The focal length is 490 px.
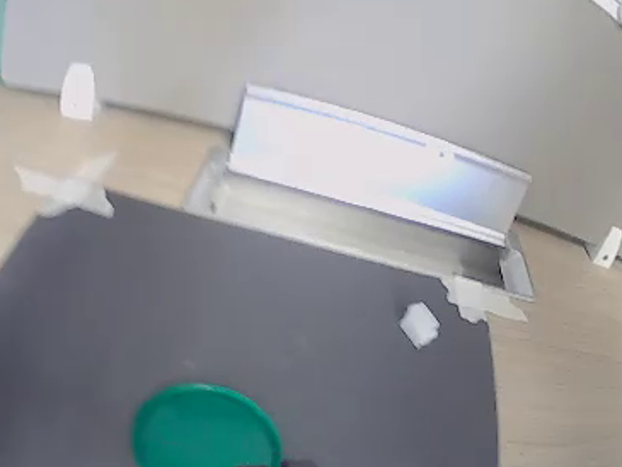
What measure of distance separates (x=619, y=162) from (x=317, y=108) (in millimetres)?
376

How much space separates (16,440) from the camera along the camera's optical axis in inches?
7.73

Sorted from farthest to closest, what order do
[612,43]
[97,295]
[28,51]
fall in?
1. [28,51]
2. [612,43]
3. [97,295]

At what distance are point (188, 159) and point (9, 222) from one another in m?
0.196

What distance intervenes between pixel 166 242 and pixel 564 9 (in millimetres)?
442

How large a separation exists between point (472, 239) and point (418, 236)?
2.65 inches

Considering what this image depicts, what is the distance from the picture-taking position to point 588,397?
13.33 inches

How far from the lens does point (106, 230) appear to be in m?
0.352

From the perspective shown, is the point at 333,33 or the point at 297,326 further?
the point at 333,33

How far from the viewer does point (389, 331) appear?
35.3 cm

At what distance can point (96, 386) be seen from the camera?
0.251 metres

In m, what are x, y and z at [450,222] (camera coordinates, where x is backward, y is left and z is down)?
(-0.492, -0.147, -0.011)

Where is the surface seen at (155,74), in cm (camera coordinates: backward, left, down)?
(-45.6, 15.9, -16.5)

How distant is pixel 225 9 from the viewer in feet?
1.339

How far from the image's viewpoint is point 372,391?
1.008 feet

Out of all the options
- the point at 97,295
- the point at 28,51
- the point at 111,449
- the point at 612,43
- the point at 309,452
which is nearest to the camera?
the point at 111,449

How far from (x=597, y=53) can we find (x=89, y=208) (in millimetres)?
526

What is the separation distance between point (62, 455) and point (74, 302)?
0.121 metres

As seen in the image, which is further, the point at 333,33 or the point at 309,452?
the point at 333,33

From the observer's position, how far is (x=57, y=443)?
0.209 metres

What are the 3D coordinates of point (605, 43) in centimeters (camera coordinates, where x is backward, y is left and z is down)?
(-36.0, -32.7, -20.3)

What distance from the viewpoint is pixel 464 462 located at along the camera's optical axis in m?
0.273

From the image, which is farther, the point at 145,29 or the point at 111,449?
the point at 145,29
